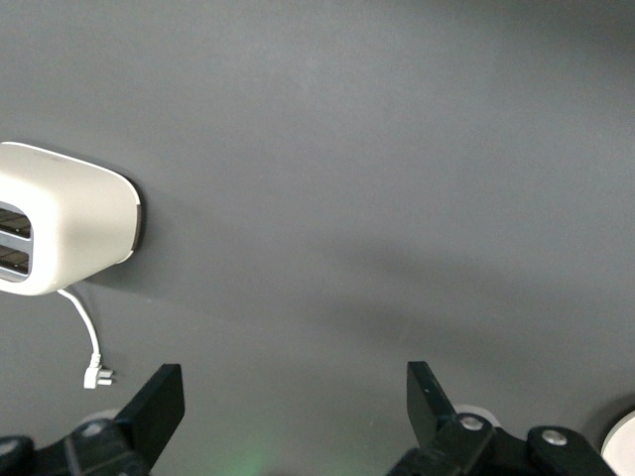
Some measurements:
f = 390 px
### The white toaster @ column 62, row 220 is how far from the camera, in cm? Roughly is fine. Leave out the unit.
41

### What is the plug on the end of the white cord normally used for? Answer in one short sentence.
It connects an appliance to an electrical outlet for power.

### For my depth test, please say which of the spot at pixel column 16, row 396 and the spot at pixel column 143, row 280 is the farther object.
spot at pixel column 16, row 396

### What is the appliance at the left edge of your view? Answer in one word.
Toaster

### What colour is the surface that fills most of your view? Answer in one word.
Grey

